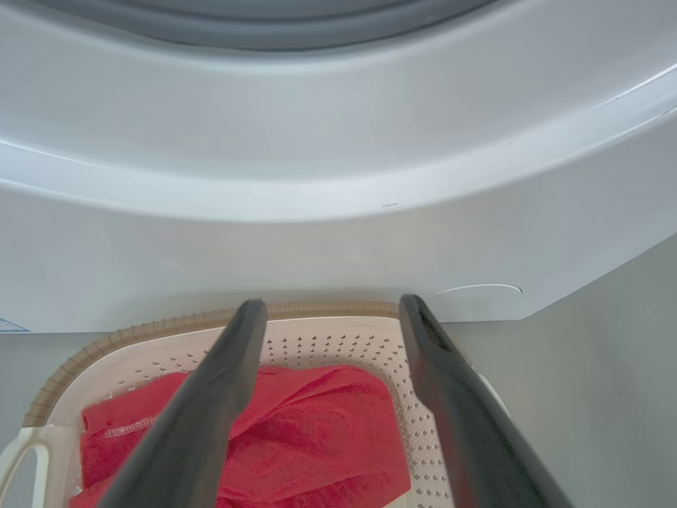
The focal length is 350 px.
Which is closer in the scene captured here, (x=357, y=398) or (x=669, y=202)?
(x=669, y=202)

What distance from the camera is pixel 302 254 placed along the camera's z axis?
224 millimetres

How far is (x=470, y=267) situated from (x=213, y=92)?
0.707 ft

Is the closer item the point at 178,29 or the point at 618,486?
the point at 178,29

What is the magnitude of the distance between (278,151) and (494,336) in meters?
0.345

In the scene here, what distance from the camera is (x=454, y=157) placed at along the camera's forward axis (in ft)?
0.560

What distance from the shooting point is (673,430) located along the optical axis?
0.368 meters

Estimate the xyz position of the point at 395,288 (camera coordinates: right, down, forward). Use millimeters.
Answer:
(48, 29, 289)

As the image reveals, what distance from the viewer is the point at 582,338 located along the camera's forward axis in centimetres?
41.0

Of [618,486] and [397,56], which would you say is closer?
[397,56]

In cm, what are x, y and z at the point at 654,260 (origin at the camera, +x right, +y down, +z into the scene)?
(46.1, 1.0, 48.3)

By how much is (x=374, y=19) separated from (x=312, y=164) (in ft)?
0.241

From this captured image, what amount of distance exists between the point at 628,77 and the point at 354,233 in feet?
0.477

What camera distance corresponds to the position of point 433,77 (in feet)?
0.455

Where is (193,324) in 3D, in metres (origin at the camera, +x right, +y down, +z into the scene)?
(-0.099, 0.049, 0.237)

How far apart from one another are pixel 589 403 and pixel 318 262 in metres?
0.359

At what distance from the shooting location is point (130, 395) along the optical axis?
0.250m

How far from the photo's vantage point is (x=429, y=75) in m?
0.138

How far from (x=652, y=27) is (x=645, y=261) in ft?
1.616

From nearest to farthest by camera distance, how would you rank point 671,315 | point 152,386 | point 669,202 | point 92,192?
1. point 92,192
2. point 669,202
3. point 152,386
4. point 671,315

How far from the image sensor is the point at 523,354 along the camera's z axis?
0.391 meters

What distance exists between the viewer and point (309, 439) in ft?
0.865

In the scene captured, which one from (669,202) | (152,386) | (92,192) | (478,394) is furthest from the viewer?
(152,386)
